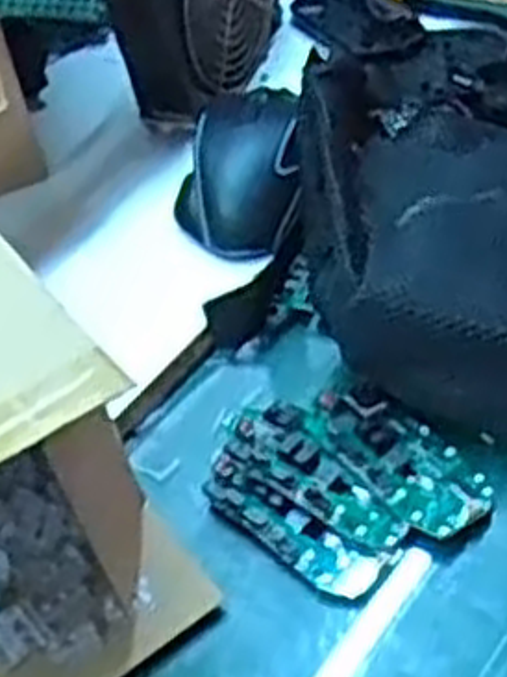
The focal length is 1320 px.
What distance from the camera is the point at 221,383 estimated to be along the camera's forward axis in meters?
0.64

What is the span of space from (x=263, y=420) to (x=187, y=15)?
231mm

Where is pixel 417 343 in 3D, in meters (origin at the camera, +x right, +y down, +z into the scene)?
(0.070, 0.002, 0.565)

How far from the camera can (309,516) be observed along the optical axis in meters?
0.57

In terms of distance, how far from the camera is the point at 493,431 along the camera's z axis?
1.902 feet

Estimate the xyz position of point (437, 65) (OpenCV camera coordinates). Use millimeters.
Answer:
(103, -153, 727)

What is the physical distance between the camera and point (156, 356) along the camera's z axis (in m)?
0.65

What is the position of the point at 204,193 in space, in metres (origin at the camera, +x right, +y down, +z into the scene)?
(-0.025, -0.075, 0.679)

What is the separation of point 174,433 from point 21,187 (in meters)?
0.20

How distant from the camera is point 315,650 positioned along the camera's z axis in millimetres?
546

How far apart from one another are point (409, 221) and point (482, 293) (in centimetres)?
4.9

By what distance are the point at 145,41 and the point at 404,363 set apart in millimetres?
247

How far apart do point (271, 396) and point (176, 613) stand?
0.11m

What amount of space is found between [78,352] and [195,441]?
15.8 cm

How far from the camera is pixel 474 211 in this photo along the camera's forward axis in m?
0.59

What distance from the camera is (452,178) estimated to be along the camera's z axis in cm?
60.5

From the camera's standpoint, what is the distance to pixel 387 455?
0.58 m

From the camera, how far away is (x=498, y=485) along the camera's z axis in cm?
57.1
